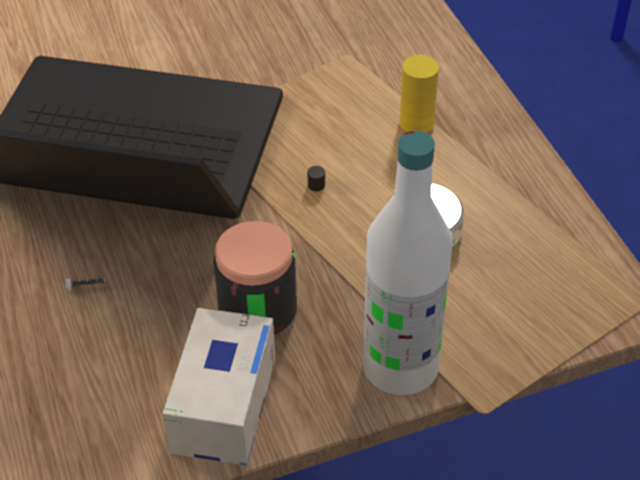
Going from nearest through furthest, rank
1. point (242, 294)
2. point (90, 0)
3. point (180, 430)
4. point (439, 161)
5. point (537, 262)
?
point (180, 430) < point (242, 294) < point (537, 262) < point (439, 161) < point (90, 0)

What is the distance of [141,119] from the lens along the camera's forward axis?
4.658 ft

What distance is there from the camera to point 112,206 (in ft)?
4.405

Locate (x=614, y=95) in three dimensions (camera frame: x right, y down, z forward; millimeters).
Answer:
(619, -304, 2484)

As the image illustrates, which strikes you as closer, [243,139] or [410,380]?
[410,380]

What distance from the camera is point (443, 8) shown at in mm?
1589

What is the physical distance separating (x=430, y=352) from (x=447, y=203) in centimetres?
22.3

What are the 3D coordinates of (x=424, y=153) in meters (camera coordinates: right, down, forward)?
(0.085, -0.070, 0.957)

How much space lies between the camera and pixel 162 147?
1386mm

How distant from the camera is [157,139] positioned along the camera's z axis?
139.7 cm

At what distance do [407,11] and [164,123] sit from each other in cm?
38.6

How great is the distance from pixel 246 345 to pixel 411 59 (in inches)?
17.21

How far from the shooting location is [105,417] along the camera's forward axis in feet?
3.770

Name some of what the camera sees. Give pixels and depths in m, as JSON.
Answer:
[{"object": "cylinder", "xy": [418, 93], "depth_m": 1.370}, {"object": "jar", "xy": [256, 273], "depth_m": 1.142}]

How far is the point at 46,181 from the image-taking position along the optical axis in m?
1.315

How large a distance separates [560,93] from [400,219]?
157.2cm

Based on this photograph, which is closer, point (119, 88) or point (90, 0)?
point (119, 88)

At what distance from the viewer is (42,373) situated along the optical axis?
1185mm
